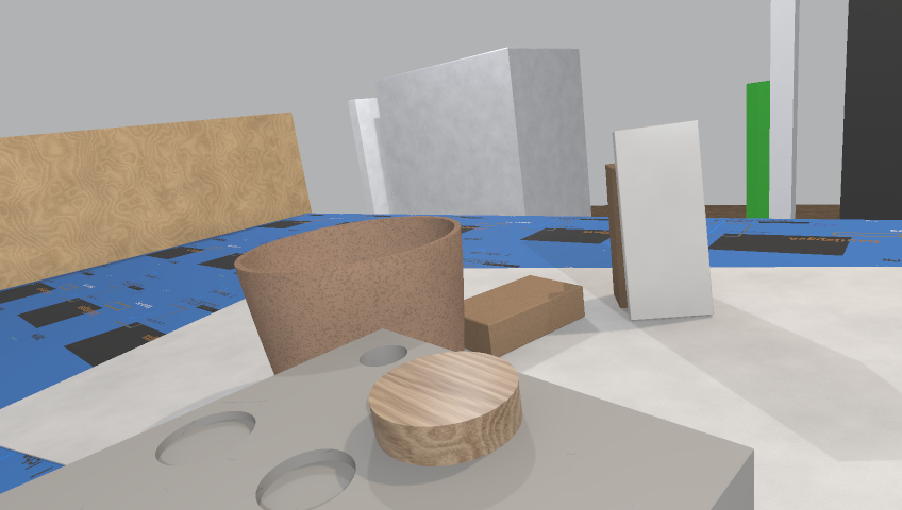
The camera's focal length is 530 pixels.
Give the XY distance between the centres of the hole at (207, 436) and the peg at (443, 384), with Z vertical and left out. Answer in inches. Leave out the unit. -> 3.3
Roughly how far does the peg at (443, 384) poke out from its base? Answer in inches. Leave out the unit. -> 0.5
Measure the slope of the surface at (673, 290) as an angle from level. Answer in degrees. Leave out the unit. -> 79
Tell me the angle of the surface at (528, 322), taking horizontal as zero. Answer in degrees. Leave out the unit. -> 90
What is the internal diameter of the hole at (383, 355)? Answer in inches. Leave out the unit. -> 0.8
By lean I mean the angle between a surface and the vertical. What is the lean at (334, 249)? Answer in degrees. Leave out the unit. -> 5
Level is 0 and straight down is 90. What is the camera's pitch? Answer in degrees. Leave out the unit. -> 14
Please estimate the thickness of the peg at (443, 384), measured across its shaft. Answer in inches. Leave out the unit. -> 1.9
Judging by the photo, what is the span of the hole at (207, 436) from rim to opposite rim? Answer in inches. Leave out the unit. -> 1.3
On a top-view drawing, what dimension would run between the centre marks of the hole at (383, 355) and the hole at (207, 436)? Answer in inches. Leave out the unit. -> 2.9
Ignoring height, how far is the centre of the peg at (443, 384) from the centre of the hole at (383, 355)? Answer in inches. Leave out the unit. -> 2.5
